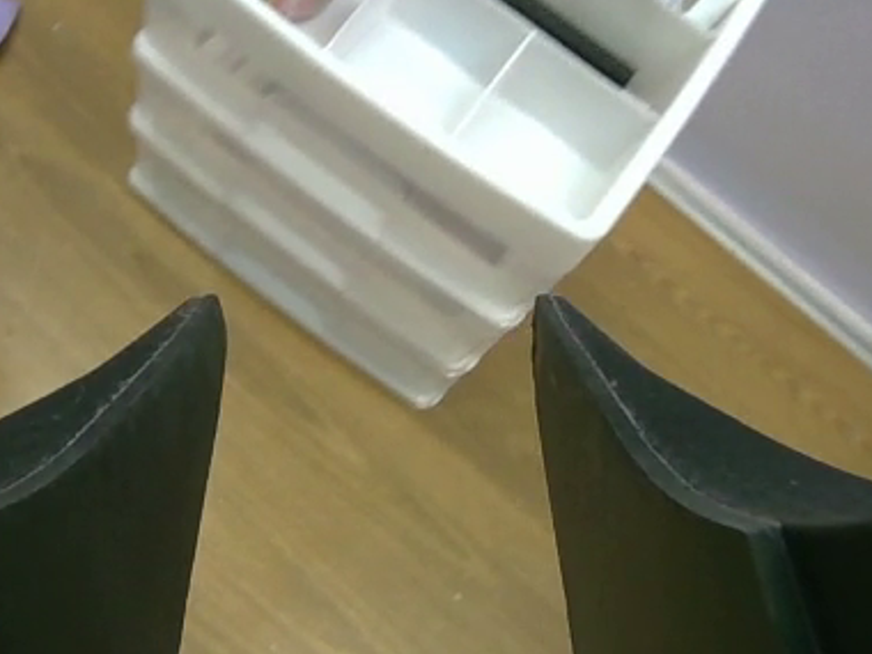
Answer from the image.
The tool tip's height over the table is 37.3 centimetres.
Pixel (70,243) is 0.0 centimetres above the table.
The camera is 50.9 centimetres above the table.
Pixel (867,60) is 16.4 centimetres above the table.
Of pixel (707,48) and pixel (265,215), pixel (707,48) is higher.
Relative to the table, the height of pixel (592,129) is 22.3 centimetres.
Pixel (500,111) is 20.7 centimetres above the table.
